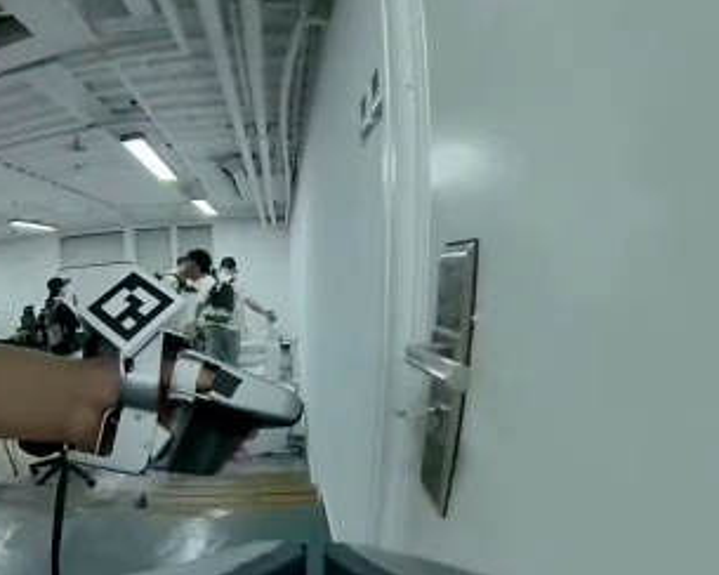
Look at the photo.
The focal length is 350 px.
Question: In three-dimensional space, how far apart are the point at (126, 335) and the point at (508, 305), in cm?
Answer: 32.0

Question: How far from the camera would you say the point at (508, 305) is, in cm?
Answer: 32.6

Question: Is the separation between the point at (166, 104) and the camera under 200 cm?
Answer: No.

